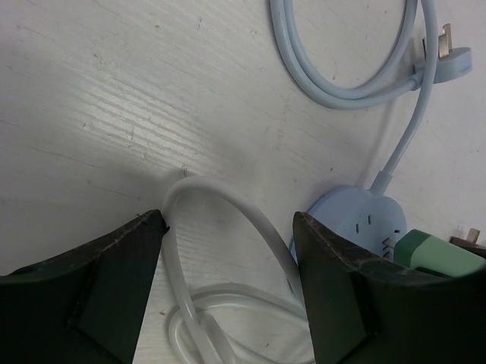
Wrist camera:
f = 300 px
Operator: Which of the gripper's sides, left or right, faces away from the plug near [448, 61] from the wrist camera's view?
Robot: left
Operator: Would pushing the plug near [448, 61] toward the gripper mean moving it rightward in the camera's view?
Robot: no
